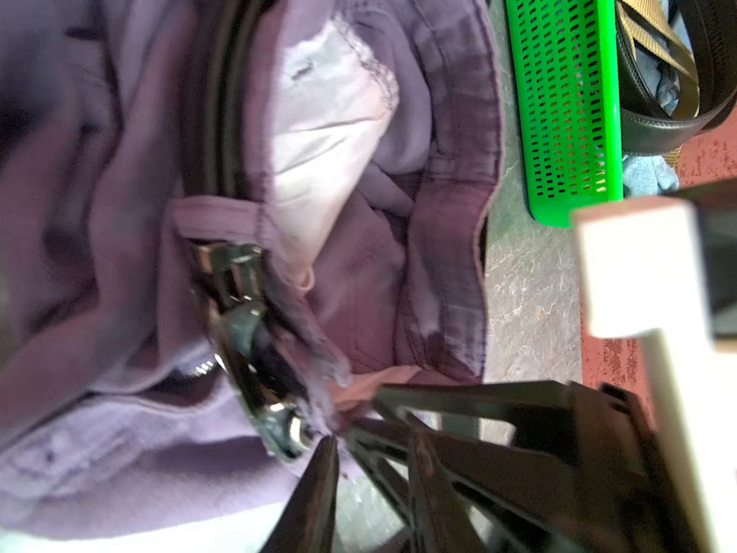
At what distance from the camera does the green basket seen at (566, 96) appear?

29.1 cm, roughly.

So how far away from us is the strap seen at (212, 120) in this picture?

The depth is 9.6 cm.

What's the camera's distance to the spot at (17, 524)?

That's 11.2 cm.

Report the depth value at the spot at (440, 69).

About 17.7 cm.

